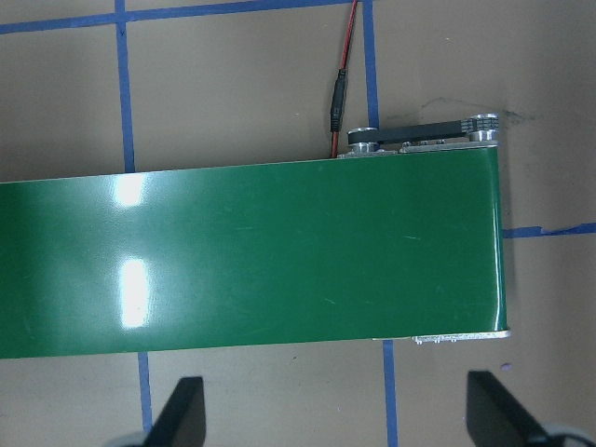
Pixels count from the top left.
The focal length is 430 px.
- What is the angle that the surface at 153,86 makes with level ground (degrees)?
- About 0°
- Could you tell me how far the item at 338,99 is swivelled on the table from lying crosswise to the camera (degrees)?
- About 83°
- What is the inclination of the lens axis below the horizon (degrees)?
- About 87°
